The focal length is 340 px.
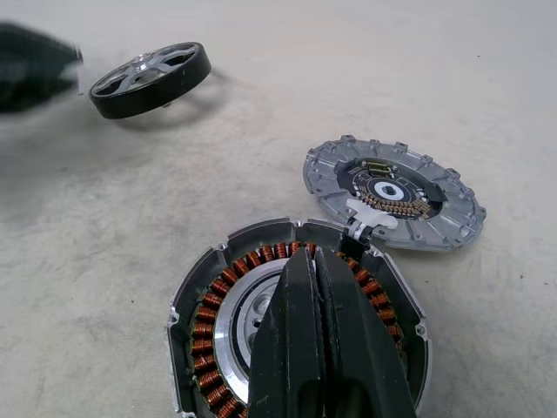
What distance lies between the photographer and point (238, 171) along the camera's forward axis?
7.55 inches

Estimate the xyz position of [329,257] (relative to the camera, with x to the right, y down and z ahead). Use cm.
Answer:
(1.4, 1.3, 9.1)

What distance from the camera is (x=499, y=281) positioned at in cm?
14.5

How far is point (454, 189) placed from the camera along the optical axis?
17.1 cm

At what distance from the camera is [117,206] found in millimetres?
174

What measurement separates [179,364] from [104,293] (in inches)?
2.04

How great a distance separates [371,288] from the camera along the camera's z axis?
12.2 cm

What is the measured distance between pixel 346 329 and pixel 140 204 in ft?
0.458

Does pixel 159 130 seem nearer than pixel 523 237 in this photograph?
No

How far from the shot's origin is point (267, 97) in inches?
9.50

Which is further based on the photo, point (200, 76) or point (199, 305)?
point (200, 76)

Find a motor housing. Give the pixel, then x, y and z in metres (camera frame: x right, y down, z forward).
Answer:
(237, 320), at (-0.014, 0.039, 0.119)

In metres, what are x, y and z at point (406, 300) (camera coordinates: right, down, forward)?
(0.045, 0.032, 0.117)

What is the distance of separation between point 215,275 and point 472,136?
0.176m

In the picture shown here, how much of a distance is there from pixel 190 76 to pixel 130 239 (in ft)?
0.348

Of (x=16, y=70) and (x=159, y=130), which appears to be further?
(x=159, y=130)

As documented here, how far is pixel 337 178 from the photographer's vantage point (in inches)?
6.61

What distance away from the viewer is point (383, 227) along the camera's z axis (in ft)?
0.447
